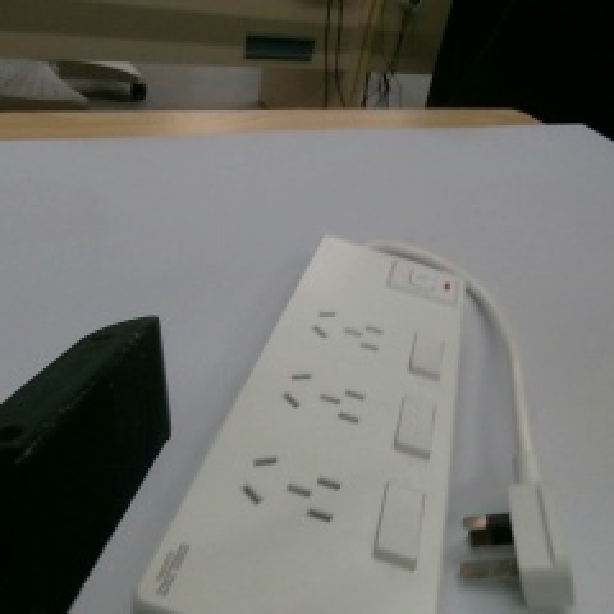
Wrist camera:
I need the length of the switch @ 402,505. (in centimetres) 2.6cm
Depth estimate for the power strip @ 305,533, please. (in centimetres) 17.6cm
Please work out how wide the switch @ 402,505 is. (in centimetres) 1.4cm
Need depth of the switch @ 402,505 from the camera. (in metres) 0.191m
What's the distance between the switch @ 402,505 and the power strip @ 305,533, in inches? 1.4in
